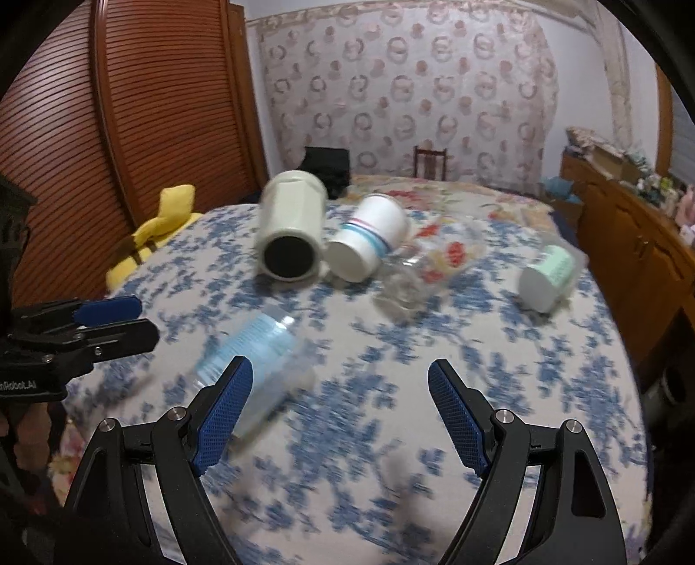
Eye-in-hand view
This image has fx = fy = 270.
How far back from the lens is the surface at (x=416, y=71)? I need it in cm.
approx. 137.9 centimetres
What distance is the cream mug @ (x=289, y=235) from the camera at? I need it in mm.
approx. 244 millimetres
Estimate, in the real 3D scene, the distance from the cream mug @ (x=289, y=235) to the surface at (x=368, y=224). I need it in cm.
approx. 7.7 centimetres
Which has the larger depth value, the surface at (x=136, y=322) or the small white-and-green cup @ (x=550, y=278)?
the small white-and-green cup @ (x=550, y=278)
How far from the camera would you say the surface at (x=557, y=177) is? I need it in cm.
approx. 129.9 centimetres
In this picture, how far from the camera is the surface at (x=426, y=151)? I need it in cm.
approx. 174.7 centimetres
